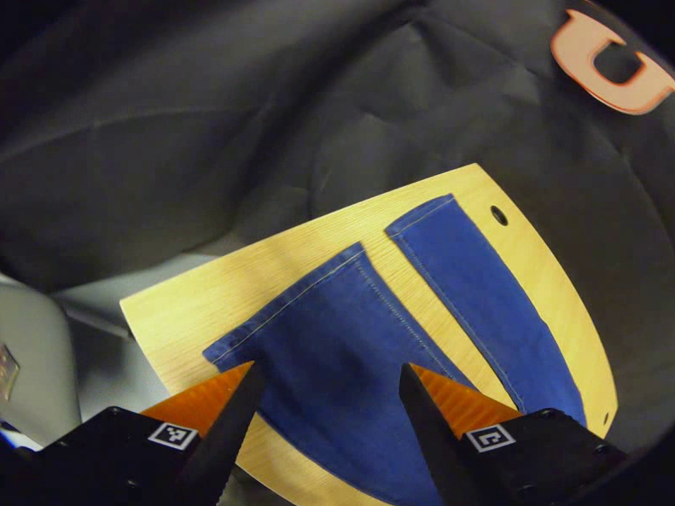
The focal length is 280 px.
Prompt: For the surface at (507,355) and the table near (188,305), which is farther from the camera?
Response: the surface at (507,355)

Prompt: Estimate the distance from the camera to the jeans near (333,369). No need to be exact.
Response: approx. 206 mm

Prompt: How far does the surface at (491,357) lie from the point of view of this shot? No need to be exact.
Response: approx. 285 mm

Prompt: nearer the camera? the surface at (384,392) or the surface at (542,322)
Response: the surface at (384,392)

